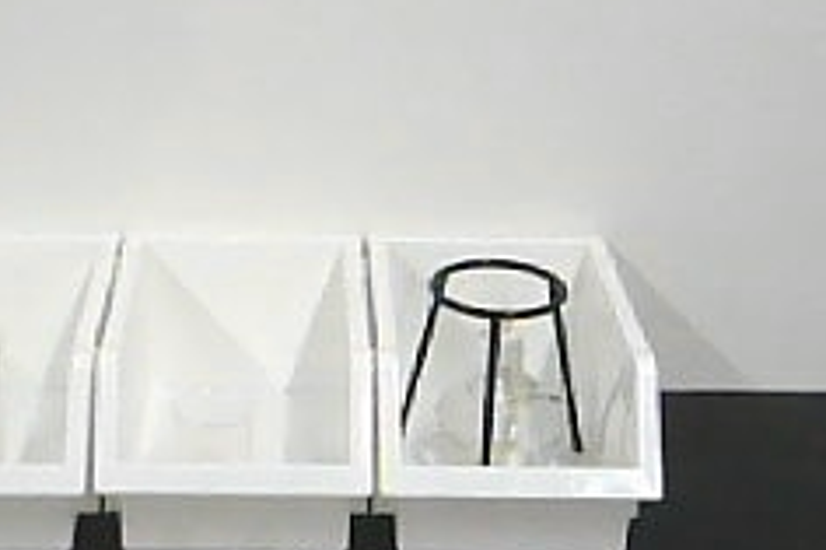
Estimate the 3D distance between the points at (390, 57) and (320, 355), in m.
0.20
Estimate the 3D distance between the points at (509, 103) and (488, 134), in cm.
2.4
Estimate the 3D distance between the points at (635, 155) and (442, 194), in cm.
12.3
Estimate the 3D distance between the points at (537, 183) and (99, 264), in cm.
28.4
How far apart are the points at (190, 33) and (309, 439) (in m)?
0.27
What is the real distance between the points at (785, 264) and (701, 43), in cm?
15.9
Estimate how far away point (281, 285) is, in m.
1.11
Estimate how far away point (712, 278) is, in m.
1.11
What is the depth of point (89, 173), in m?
1.09
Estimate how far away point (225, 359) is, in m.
1.14
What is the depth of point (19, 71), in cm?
106.8
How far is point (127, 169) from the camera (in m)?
1.09
